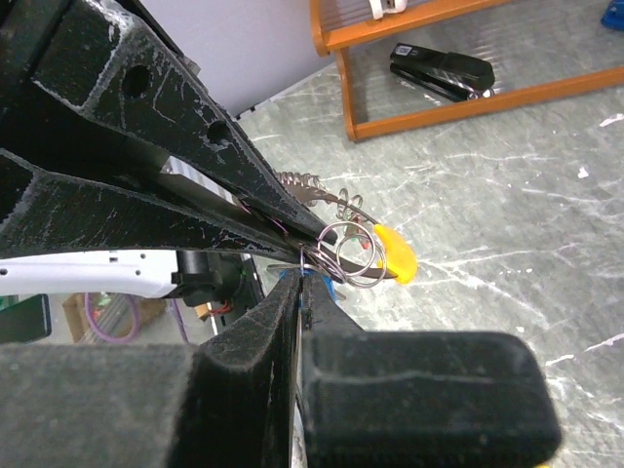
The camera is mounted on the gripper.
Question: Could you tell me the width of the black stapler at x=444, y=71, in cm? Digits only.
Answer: 5.4

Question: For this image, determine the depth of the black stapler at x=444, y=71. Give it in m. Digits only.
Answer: 0.496

